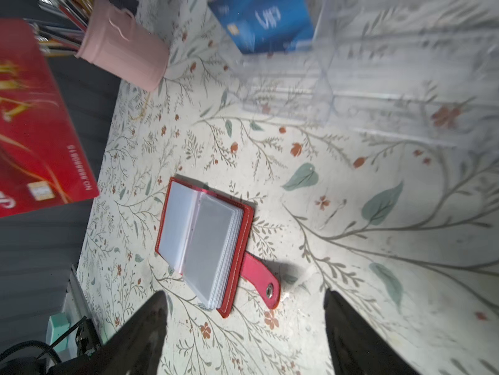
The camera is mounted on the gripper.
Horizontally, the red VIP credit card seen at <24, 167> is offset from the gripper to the left.
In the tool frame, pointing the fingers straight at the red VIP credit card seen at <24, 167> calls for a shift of 17.0 cm left and 2.8 cm up.
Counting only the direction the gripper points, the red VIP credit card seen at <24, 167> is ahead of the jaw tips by 8.2 cm.
